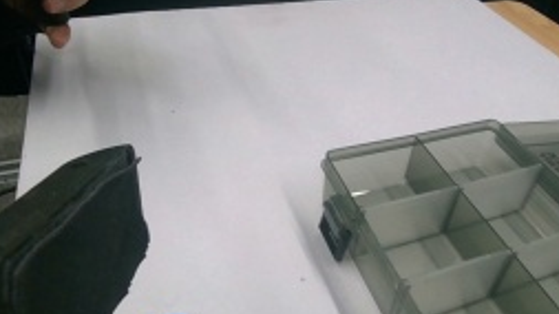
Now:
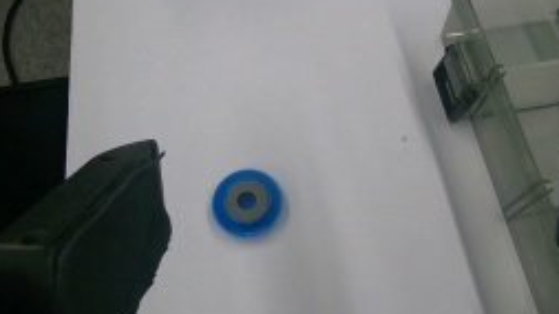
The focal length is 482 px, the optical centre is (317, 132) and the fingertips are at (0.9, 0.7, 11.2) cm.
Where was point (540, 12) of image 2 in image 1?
[393, 178]
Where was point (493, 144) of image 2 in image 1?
[370, 269]
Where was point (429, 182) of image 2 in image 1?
[327, 311]
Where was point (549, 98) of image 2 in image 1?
[408, 234]
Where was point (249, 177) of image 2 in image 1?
out of view
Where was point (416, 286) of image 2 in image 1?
out of view
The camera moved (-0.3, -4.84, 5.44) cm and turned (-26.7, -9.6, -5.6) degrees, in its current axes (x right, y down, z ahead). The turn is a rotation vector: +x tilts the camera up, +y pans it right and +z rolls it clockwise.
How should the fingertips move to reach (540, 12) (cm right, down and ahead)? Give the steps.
In image 1: (393, 178)
Lens distortion: small
Without the rotation = (393, 178) rotated by (26.7, 9.6, 5.6) degrees = (495, -46)
Disparity in y = -46 - 12 = -58 px
Pixels from centre = -46 - 132 = -178 px
Depth = (focal length * move down - pixels from centre * move ahead) / disparity = (482 * (-4.84) - (-178) * 5.44) / (-58) = (-2332.88 - (-968.32)) / (-58) = -1364.56 / (-58) = 23.5 cm
Right of the camera = (x - centre x) * depth / focal length = (540 - 317) * 23.5 / 482 = 10.9 cm
Down from the camera = (y - centre y) * depth / focal length = (12 - 132) * 23.5 / 482 = -5.9 cm
From the fingertips = (right, down, depth) - fingertips = (10.9, -5.9, 23.5) - (0.9, 0.7, 11.2) = (10.0, -6.6, 12.3) cm
Between the fingers? no
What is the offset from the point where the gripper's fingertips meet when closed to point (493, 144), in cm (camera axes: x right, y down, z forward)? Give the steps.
In image 1: (370, 269)
Lens distortion: small
Without the rotation = (370, 269) rotated by (26.7, 9.6, 5.6) degrees = (450, 49)
Disparity in y = 49 - 144 = -95 px
Pixels from centre = 49 - 132 = -83 px
Depth = (focal length * move down - pixels from centre * move ahead) / disparity = (482 * (-4.84) - (-83) * 5.44) / (-95) = (-2332.88 - (-451.52)) / (-95) = -1881.36 / (-95) = 19.8 cm
Right of the camera = (x - centre x) * depth / focal length = (493 - 317) * 19.8 / 482 = 7.2 cm
Down from the camera = (y - centre y) * depth / focal length = (144 - 132) * 19.8 / 482 = 0.5 cm
From the fingertips = (right, down, depth) - fingertips = (7.2, 0.5, 19.8) - (0.9, 0.7, 11.2) = (6.3, -0.2, 8.6) cm
Between the fingers? no
